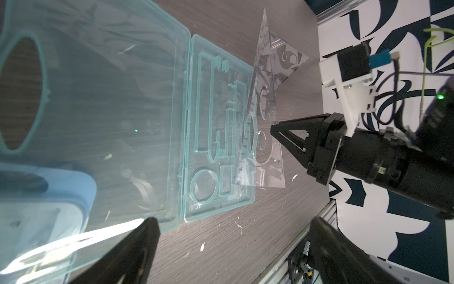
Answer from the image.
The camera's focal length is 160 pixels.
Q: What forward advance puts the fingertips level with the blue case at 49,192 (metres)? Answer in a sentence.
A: Along the tool axis, the blue case at 49,192 sits beyond the tool tip by 0.043 meters.
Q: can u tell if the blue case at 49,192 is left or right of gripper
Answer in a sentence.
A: Compared with the jaws, the blue case at 49,192 is off to the left.
